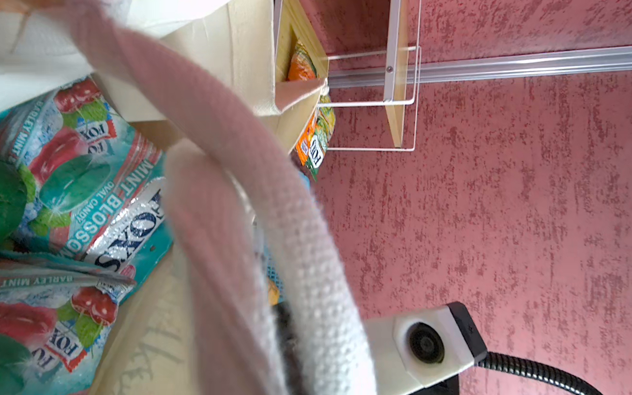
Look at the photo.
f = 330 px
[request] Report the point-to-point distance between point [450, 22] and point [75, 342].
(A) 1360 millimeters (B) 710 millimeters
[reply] B
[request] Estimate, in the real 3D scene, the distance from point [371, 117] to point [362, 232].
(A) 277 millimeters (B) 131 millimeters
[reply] A
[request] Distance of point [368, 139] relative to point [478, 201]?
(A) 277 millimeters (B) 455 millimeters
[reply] A
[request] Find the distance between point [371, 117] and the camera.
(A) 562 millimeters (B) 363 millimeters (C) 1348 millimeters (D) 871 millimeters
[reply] D
